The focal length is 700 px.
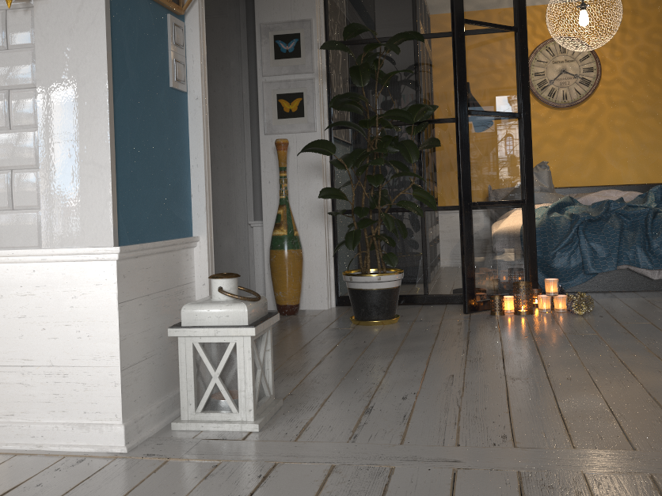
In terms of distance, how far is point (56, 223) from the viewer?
2.08m

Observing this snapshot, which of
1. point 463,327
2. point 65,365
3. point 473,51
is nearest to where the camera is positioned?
point 65,365

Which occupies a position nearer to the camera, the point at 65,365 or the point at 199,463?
the point at 199,463

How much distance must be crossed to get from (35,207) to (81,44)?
0.50 m

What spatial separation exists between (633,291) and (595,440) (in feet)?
10.5

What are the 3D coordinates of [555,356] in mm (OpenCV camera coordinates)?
(965, 465, 3033)

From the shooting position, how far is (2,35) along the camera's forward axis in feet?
6.81

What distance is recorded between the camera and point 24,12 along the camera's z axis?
80.9 inches

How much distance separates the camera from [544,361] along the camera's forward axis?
2.96m

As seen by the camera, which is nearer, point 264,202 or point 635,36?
point 264,202

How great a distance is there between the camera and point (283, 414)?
2.38 meters

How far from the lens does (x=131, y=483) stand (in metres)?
1.86

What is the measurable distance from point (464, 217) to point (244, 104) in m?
1.86

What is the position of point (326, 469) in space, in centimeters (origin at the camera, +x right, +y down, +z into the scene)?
(-1, 58, 188)

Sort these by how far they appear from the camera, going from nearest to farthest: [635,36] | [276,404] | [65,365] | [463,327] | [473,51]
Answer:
[65,365], [276,404], [463,327], [473,51], [635,36]

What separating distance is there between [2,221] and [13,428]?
2.04 feet

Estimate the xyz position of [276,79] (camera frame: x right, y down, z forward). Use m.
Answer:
(-0.36, -1.13, 4.63)

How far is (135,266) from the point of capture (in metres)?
2.18

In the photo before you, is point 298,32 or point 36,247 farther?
point 298,32

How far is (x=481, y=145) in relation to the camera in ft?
13.8

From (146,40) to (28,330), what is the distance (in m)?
0.98

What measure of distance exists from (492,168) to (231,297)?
96.4 inches

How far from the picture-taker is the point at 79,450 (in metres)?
2.11
